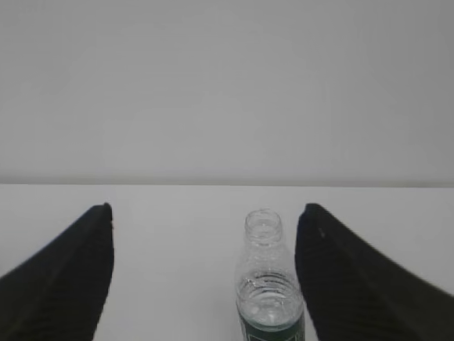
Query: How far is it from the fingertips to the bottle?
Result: ~8.9 inches
